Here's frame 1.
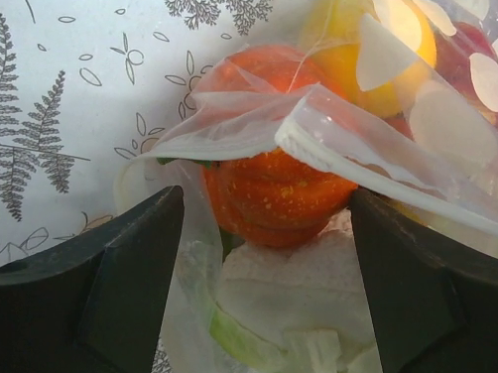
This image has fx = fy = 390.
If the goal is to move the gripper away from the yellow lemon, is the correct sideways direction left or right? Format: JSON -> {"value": "left"}
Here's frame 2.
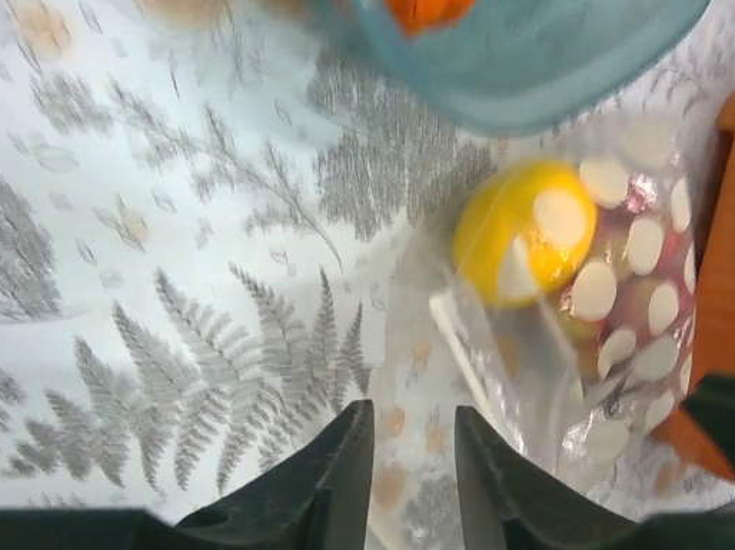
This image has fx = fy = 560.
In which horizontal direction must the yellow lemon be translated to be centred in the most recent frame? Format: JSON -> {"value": "left"}
